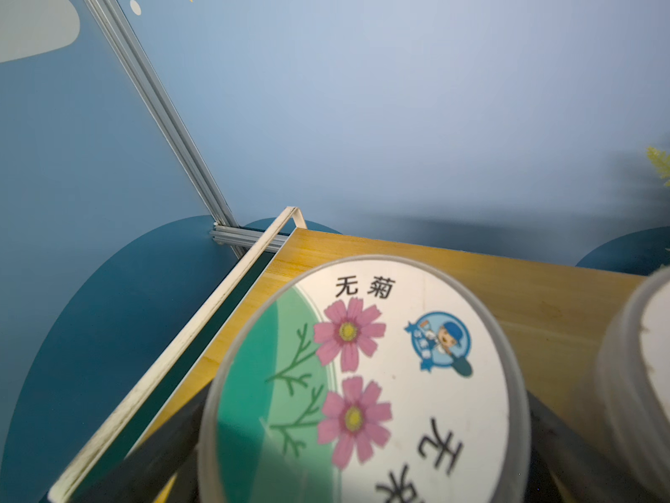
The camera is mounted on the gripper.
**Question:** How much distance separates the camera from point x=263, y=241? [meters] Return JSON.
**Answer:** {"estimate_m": 0.234}

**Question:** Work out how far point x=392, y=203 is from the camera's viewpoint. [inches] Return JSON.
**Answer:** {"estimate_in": 19.9}

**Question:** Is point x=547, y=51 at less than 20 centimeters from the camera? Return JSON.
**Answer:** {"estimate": false}

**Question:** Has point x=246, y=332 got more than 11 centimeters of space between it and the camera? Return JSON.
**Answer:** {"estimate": false}

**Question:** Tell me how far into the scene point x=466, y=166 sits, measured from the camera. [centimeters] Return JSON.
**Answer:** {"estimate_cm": 40.1}

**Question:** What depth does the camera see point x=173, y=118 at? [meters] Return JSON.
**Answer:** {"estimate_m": 0.600}

